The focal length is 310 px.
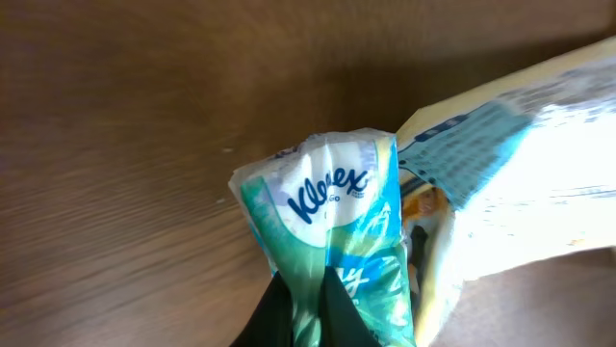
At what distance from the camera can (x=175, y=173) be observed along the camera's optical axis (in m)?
0.151

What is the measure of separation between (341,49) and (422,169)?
2.89 inches

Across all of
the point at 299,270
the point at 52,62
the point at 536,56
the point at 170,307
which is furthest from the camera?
the point at 536,56

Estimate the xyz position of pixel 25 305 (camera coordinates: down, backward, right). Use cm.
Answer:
(6.2, -14.8, -13.5)

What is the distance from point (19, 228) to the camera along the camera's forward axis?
14.1cm

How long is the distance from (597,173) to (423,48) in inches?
3.86

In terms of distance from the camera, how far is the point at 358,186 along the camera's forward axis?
0.293 ft

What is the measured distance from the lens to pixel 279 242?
8.3cm

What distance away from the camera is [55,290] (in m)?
0.150

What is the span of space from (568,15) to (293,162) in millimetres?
208

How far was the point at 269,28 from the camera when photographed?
0.148 meters

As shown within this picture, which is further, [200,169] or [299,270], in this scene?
[200,169]

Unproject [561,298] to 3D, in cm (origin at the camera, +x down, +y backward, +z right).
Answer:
(9.3, -23.2, 18.9)

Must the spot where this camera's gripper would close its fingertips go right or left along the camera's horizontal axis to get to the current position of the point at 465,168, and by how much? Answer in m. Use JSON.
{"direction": "right", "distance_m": 0.062}

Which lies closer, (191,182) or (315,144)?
(315,144)

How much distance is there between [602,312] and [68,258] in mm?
366

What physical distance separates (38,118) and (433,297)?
0.599 ft

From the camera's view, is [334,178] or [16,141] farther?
[16,141]

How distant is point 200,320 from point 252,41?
0.485 ft

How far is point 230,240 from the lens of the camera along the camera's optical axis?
0.540 feet

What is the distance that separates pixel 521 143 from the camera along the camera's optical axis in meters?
0.117

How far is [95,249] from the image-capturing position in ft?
0.492

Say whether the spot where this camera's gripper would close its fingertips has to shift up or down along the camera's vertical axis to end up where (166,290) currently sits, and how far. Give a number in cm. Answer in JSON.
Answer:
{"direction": "down", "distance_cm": 2.7}

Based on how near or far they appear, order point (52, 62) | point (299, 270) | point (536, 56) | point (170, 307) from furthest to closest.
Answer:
point (536, 56)
point (170, 307)
point (52, 62)
point (299, 270)

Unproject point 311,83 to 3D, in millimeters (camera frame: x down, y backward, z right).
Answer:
(-46, -158, 1)

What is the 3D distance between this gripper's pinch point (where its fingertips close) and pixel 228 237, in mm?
80

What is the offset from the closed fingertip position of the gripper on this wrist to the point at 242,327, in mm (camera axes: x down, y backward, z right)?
(53, -81, -37)
